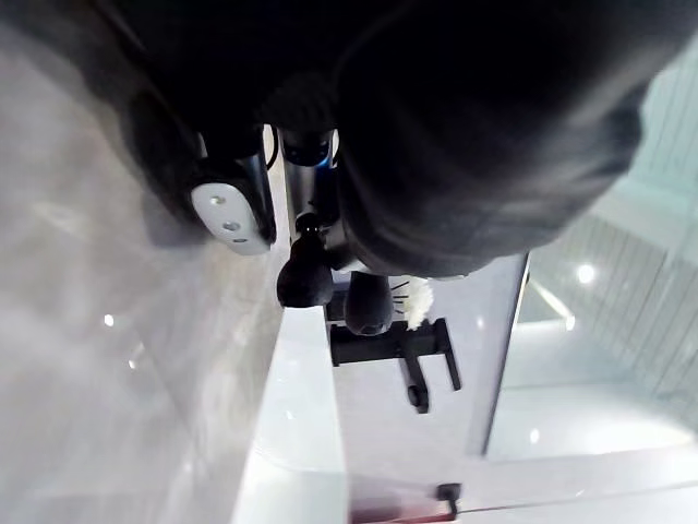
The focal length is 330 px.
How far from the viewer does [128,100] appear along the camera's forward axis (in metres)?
0.084

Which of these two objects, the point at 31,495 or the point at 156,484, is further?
the point at 156,484

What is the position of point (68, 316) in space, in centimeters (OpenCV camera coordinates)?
(-6.1, 0.9, 7.1)

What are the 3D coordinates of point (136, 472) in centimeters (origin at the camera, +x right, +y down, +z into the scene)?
(-6.2, 5.5, 9.4)

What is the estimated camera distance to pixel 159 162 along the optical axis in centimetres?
9.4

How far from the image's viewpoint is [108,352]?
3.23 inches

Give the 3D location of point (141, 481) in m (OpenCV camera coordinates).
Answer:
(-0.062, 0.059, 0.096)

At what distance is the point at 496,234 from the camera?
67mm

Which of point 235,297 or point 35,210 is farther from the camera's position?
point 235,297

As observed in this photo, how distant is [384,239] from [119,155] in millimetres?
70

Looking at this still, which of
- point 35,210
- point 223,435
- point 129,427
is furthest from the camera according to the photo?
point 223,435

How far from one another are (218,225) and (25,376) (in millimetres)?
60

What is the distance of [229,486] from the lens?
153 millimetres

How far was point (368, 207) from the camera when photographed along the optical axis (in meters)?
0.069

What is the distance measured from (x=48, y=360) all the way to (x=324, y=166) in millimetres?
85

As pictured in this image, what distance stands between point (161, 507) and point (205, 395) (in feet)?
0.118

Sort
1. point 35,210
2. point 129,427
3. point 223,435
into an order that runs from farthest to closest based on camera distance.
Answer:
point 223,435
point 129,427
point 35,210

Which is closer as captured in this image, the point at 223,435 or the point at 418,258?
the point at 418,258

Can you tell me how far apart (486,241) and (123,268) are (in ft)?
0.290

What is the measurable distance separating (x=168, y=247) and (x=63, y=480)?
0.061m

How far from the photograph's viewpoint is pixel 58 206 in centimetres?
6.8

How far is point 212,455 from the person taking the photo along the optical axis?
0.453 feet

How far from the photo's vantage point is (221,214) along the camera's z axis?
0.103m
